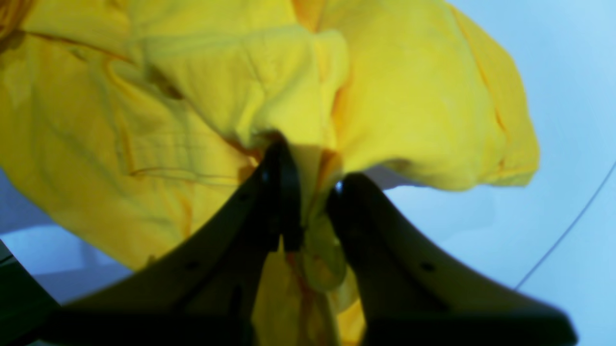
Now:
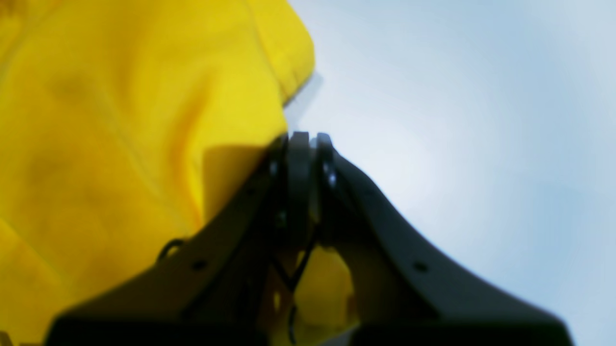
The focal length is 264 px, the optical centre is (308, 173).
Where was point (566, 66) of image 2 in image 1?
out of view
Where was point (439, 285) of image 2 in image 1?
on the gripper
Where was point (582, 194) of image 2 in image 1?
out of view
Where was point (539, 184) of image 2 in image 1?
out of view
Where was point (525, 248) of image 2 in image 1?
out of view
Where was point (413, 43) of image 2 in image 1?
out of view
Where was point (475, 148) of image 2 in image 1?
out of view
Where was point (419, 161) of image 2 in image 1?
out of view
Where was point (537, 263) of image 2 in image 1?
out of view
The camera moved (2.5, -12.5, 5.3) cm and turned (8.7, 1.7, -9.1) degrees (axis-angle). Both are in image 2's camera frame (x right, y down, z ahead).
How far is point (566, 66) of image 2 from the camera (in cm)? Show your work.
In image 1: out of view, so can't triangulate
Estimated depth ~ 11.5 cm
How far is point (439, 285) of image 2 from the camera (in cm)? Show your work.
In image 1: it moves with the camera, so can't triangulate
Estimated depth ~ 5.2 cm
